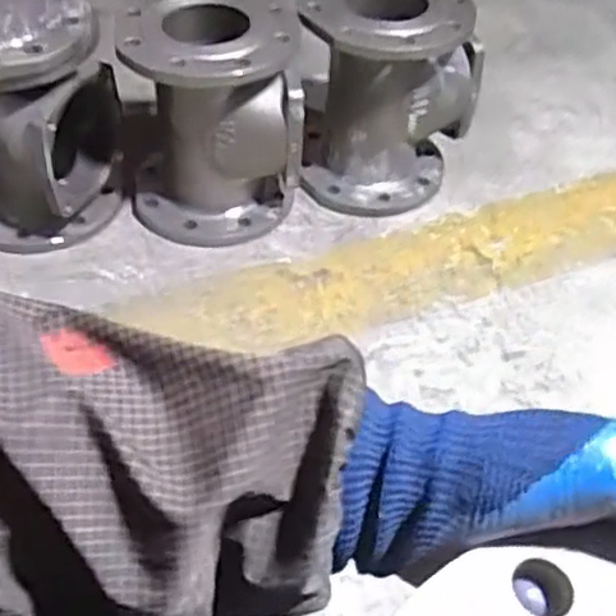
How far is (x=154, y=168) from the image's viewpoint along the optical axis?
44.70 inches

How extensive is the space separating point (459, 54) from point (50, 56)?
45.7 centimetres

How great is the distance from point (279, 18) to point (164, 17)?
130 millimetres

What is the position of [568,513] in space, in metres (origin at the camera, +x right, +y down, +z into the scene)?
(0.078, 0.061, 0.246)

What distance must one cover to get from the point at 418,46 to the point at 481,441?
75.8 centimetres

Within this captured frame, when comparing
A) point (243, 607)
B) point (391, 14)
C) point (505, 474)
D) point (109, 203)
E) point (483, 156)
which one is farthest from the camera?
point (483, 156)

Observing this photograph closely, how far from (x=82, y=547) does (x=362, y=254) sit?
0.816 meters

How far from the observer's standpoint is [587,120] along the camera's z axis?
1220mm

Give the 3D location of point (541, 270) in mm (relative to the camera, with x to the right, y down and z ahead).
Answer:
(286, -46, 1016)

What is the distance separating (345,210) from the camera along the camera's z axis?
1.065 m

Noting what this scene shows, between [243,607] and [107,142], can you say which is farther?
[107,142]

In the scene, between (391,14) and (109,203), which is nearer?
(391,14)

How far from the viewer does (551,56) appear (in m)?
1.321

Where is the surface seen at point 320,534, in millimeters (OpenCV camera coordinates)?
(4, 68, 245)

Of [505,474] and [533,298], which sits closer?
[505,474]

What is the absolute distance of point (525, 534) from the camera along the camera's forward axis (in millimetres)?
258

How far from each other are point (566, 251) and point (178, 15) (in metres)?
0.544

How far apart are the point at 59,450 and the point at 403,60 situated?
805mm

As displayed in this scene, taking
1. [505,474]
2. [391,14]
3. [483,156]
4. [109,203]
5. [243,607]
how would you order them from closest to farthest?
[505,474], [243,607], [391,14], [109,203], [483,156]

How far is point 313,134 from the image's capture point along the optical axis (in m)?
1.168

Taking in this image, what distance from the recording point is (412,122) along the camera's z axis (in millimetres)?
1029

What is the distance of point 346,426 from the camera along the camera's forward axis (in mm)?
246

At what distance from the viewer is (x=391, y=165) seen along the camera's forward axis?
3.548ft
